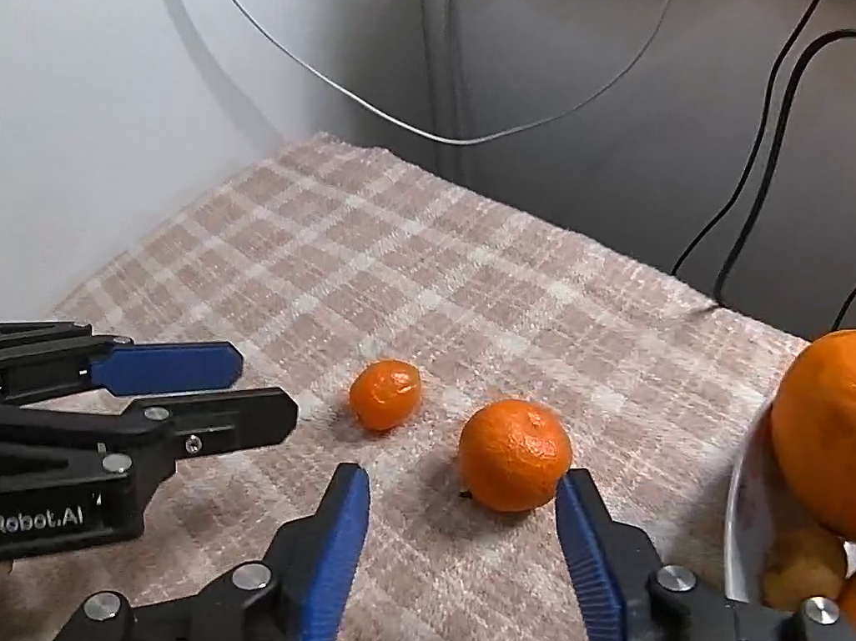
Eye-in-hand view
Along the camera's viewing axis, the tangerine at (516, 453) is 6.0 inches out.
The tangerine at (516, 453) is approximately 1.4 inches in width.
